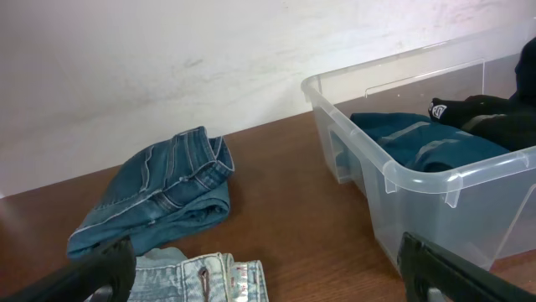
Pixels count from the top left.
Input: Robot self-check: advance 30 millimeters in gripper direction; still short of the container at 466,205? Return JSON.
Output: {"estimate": true}
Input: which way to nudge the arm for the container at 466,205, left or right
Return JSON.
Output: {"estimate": "right"}
